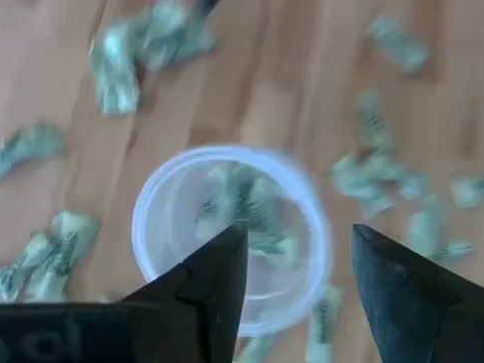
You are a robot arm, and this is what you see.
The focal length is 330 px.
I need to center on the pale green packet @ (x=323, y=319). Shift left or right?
Right for the pale green packet @ (x=323, y=319).

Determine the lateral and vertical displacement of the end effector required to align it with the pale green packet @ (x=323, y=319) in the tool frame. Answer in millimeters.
Move the gripper 29 mm to the right and 137 mm down.

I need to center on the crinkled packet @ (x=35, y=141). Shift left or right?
Left for the crinkled packet @ (x=35, y=141).

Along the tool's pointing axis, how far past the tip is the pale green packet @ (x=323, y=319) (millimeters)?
Still 114 mm.

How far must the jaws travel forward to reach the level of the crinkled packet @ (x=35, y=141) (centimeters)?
Approximately 14.1 cm.

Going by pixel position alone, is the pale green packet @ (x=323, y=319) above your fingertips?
No.

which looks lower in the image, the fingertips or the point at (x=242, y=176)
The fingertips are lower in the image.

